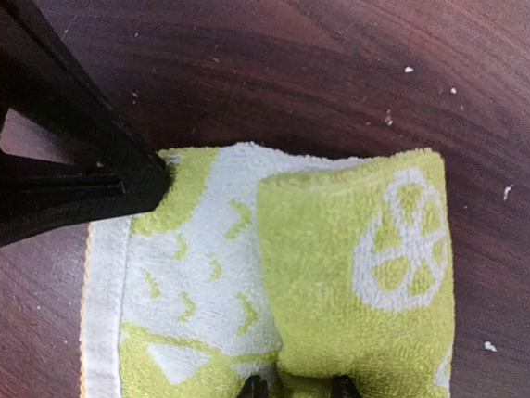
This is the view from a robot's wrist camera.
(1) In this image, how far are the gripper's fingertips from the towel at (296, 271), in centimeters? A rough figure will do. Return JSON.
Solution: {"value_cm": 5}
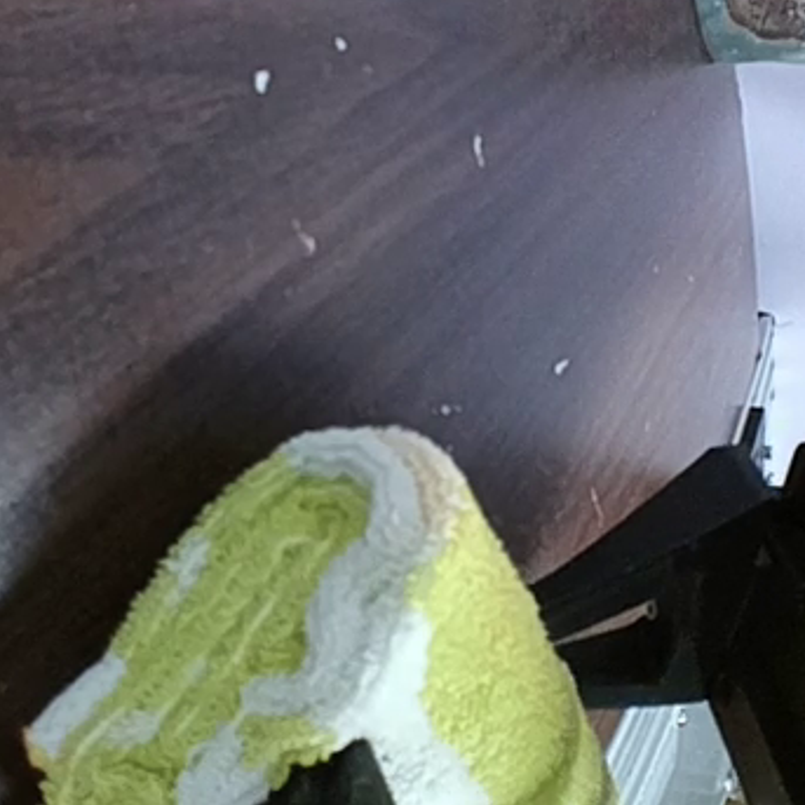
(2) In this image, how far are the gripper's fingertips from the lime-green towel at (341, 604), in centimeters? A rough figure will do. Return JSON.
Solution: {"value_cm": 3}
